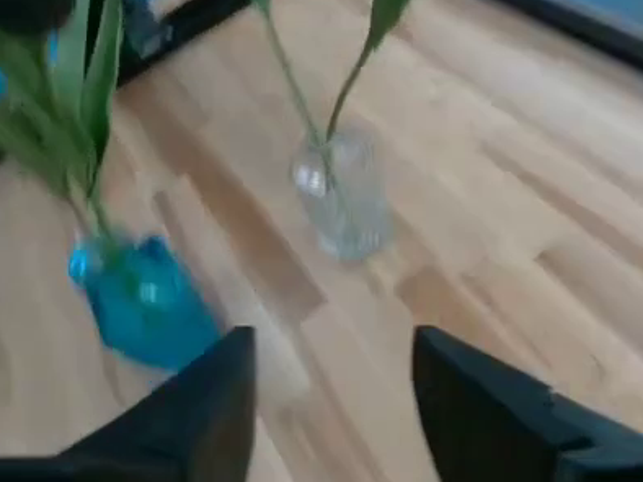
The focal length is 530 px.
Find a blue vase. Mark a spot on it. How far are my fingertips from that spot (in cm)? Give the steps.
Where the fingertips would meet: at (343, 348), depth ≈ 10.9 cm
Blue vase: at (154, 316), depth ≈ 35.1 cm
Ahead = object depth - fingertip depth = 35.1 - 10.9 = 24.2 cm
Right of the fingertips ≈ -10.1 cm
Down from the fingertips ≈ 2.0 cm
Distance = √(ahead² + right² + down²) = √(24.2² + (-10.1)² + 2.0²) = 26.3 cm
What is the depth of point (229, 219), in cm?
50.0
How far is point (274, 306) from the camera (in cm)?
42.9
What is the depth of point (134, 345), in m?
0.355
